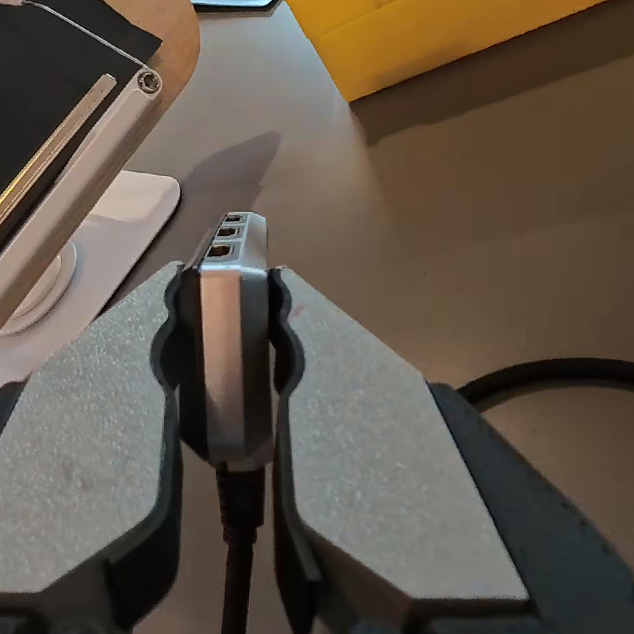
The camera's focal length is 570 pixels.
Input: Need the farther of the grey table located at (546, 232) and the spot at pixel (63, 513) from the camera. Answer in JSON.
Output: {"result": "grey table located at (546, 232)"}
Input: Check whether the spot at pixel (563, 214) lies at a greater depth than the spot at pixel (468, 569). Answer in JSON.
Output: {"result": true}
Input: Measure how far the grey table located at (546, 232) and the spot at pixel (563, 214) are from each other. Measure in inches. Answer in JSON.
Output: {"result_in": 0.4}
